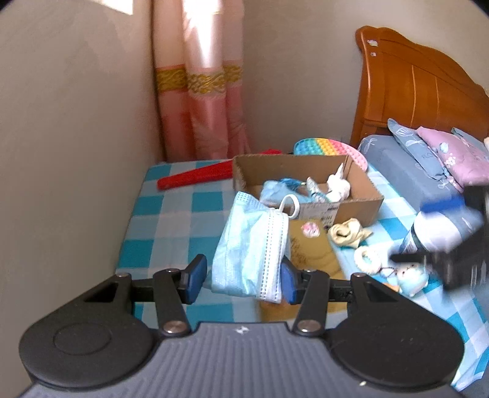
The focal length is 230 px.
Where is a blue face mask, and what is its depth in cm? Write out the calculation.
Position in the image: (252, 246)
Opposite edges: (221, 237), (285, 250)
Size in pixels = √((285 - 221)² + (250 - 237)²) = 65 px
Physical size ≈ 4.2 cm
Distance from the camera = focal length · physical size / size in pixels = 230 · 4.2 / 65 = 14.9 cm
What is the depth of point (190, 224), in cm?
35.3
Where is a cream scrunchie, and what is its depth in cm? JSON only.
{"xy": [347, 234], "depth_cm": 30.6}
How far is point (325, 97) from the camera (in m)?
1.072
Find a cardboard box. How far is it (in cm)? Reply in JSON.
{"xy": [252, 170], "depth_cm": 39.7}
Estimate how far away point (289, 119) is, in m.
1.146
